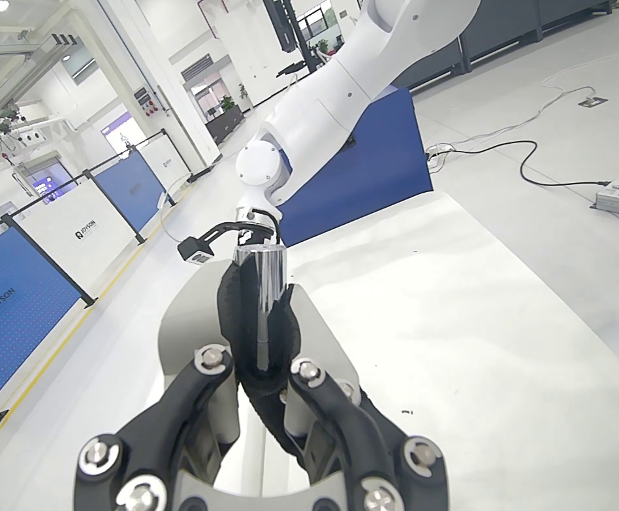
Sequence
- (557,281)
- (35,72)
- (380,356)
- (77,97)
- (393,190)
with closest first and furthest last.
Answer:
(380,356) → (393,190) → (557,281) → (35,72) → (77,97)

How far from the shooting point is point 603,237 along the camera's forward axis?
1.24 metres

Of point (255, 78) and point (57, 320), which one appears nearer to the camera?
point (57, 320)

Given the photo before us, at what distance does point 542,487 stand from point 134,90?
6.60m

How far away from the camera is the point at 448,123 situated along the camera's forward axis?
2.89 metres

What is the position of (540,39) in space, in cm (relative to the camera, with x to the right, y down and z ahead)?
(242.3, -225.8, 362.2)

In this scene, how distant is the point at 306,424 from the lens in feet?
0.27

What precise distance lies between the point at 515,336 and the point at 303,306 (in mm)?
360

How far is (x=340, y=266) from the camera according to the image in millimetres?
650

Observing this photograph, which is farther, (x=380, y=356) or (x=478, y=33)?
(x=478, y=33)

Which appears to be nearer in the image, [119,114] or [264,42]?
[119,114]

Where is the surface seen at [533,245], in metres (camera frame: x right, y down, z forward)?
(0.891, -0.038, 1.356)

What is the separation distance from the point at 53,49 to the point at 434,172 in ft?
20.41

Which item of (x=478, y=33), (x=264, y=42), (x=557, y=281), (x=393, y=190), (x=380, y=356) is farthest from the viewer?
(x=264, y=42)

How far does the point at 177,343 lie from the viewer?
0.09m

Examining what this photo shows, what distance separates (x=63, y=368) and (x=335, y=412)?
9.962 ft

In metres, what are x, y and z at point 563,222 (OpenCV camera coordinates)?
(1.030, -0.132, 1.386)

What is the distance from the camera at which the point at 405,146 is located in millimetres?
771

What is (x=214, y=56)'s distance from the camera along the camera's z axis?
711.0 centimetres

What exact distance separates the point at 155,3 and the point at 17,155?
4.10 m

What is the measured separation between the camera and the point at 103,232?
3766 millimetres

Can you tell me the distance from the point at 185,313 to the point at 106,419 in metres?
1.93

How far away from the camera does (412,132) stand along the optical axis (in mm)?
756
